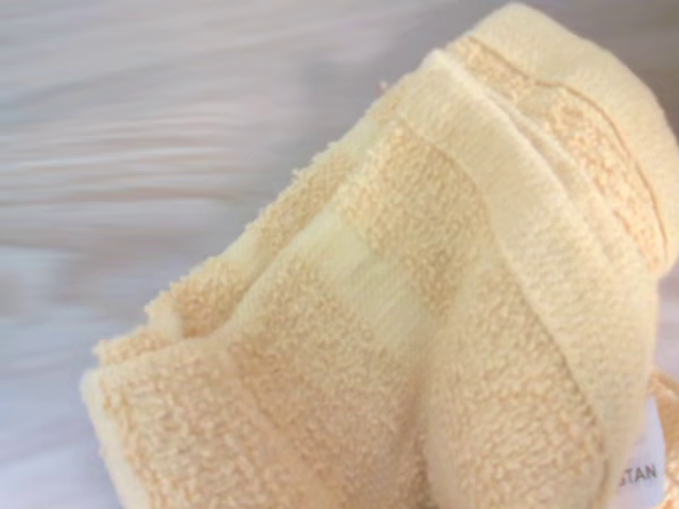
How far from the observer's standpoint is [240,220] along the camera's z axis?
169mm

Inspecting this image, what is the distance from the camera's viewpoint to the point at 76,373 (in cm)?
15.6

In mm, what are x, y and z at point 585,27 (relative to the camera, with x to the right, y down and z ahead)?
(69, -68, 188)

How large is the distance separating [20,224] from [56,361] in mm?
37

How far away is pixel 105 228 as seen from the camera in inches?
6.49

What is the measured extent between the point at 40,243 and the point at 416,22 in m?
0.120

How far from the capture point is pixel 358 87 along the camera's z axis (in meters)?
0.181

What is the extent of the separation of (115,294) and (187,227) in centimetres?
2.5

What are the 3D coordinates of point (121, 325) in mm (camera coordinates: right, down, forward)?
(-57, 17, 159)

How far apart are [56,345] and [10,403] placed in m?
0.017

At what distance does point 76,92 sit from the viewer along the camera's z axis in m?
0.173

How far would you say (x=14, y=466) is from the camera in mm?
150

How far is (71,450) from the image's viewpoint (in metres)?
0.152

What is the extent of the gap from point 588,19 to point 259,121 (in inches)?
3.98

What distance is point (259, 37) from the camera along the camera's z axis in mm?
182

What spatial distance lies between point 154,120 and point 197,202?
0.086 feet

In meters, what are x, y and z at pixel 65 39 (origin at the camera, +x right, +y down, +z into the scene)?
(-0.078, -0.060, 0.177)

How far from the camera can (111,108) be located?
0.568 ft
